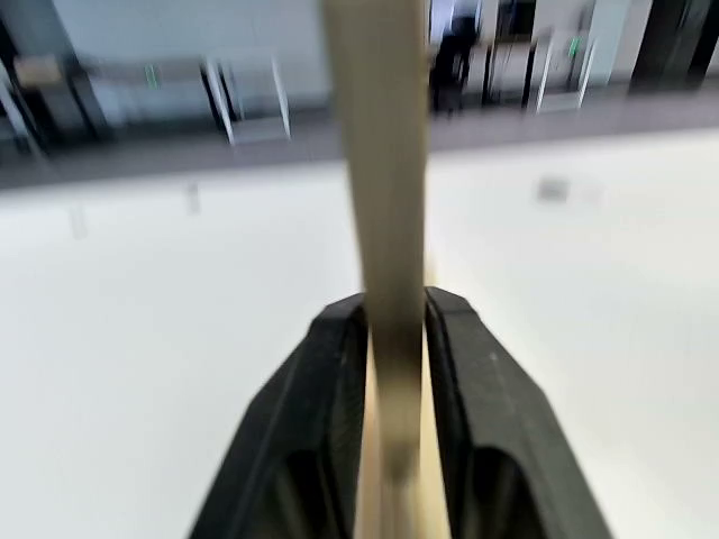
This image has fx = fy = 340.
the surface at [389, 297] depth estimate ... 7.7 cm
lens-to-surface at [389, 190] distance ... 6.5 cm
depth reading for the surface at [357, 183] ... 6.5 cm
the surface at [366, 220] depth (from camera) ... 6.8 cm
